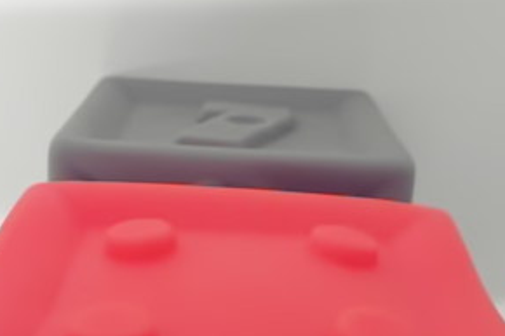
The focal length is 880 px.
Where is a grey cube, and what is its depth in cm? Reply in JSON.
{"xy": [140, 127], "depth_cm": 15.2}
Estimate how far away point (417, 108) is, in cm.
18.1
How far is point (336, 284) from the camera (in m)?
0.085
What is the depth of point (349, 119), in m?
0.163
